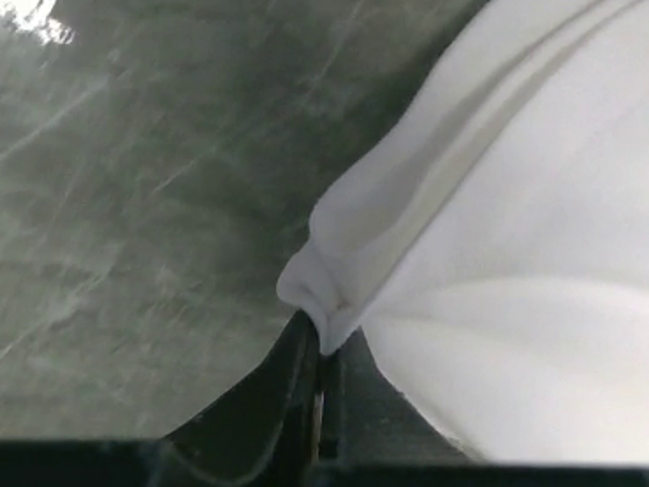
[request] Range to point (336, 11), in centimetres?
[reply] 13.4 cm.
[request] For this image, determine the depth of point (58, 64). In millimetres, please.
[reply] Roughly 130 mm.
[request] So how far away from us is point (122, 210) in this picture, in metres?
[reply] The depth is 0.151 m.
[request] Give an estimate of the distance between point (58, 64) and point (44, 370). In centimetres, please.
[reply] Just about 7.9 cm.
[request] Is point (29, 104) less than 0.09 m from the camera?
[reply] no
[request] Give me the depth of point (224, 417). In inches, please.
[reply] Estimated at 3.5 in.
